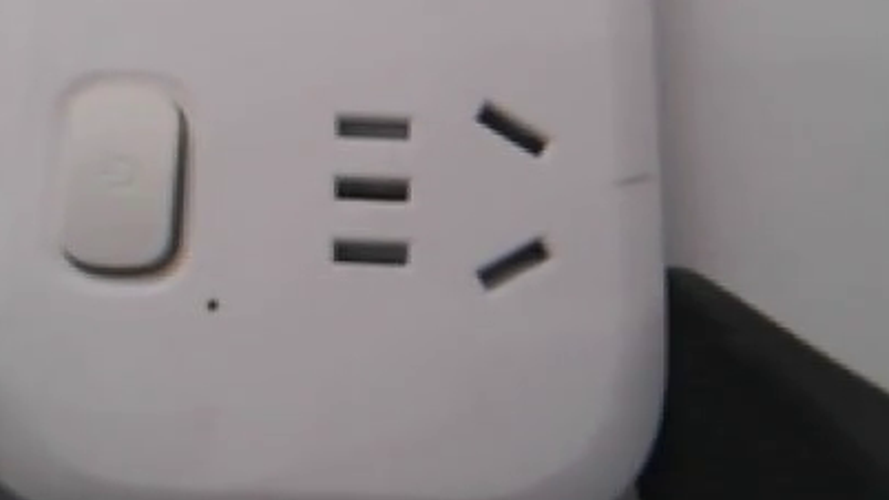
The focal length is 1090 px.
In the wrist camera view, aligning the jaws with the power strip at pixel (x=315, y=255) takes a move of 0 mm right and 23 mm up.
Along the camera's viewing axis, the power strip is 102 mm out.
